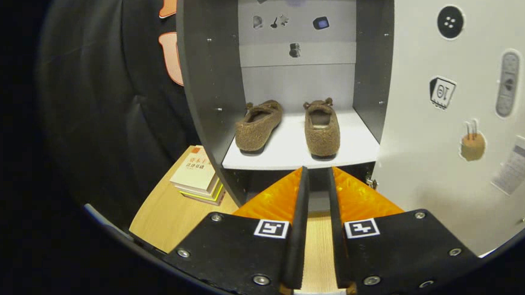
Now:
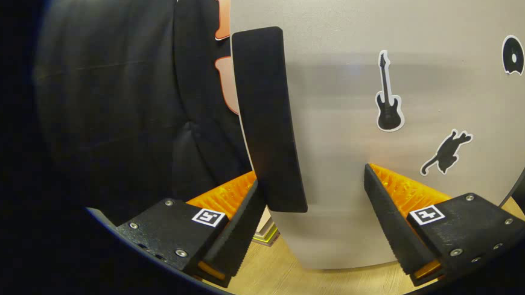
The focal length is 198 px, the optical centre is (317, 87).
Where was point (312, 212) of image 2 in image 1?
hidden
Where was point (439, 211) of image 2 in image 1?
on the gripper
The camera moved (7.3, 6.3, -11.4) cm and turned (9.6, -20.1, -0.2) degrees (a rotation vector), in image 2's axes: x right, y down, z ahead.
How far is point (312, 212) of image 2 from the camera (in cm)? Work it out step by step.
In image 1: hidden, so can't triangulate
Estimated depth ≈ 15.6 cm
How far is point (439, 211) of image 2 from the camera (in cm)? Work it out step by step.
In image 1: it moves with the camera, so can't triangulate
Estimated depth ≈ 6.3 cm
